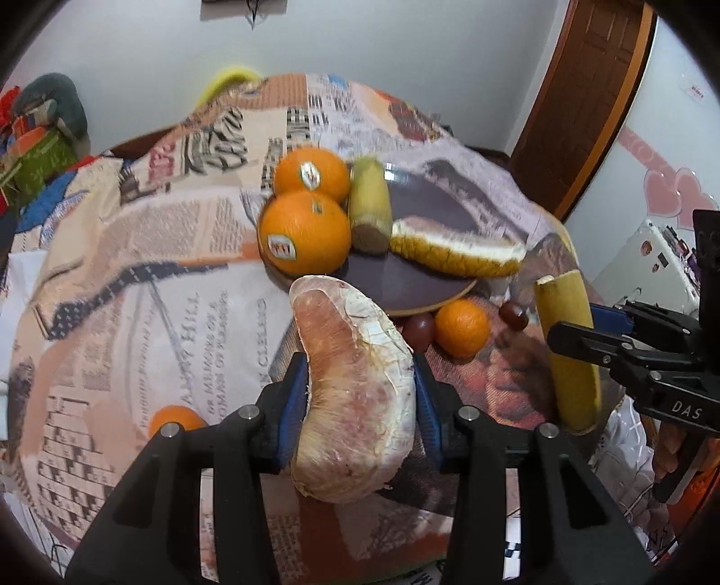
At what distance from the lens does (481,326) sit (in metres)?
0.16

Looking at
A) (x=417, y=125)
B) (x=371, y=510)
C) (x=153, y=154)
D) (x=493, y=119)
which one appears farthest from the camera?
(x=493, y=119)

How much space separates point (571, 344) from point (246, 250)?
8.95 inches

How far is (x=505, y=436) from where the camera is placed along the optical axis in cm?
6.4

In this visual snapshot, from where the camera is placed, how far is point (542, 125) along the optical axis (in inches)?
60.11

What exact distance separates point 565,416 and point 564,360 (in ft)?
0.15

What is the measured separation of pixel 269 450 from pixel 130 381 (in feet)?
0.40

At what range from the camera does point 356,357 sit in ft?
0.35

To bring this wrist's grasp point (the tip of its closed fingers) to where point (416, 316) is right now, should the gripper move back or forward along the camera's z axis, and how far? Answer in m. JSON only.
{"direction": "forward", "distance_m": 0.038}

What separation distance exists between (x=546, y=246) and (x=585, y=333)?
0.25m

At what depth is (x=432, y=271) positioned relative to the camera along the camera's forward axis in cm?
21.5

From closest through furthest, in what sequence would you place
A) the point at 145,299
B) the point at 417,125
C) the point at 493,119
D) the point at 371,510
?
the point at 371,510
the point at 145,299
the point at 417,125
the point at 493,119

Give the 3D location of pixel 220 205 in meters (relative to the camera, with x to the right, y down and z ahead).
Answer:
(-0.129, -0.078, 0.222)

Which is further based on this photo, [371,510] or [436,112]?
[436,112]

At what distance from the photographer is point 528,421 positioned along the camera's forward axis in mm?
142

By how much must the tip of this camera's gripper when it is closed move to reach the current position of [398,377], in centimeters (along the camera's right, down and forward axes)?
(1.4, -0.2, -3.1)

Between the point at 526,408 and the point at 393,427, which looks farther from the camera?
the point at 526,408

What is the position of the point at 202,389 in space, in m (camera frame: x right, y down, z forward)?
(-0.088, 0.055, 0.128)

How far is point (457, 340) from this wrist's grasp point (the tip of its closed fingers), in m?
0.07

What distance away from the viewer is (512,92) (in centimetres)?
148.9

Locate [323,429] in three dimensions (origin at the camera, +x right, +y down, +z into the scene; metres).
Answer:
(-0.014, 0.051, 0.092)

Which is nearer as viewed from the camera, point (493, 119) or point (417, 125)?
point (417, 125)

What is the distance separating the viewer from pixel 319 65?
108.7cm

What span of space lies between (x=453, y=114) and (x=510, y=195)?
5.606 feet

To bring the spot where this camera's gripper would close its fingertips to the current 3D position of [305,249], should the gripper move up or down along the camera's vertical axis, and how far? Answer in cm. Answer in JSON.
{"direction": "up", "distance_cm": 6.0}

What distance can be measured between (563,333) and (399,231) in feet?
0.48

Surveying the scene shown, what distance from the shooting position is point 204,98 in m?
0.97
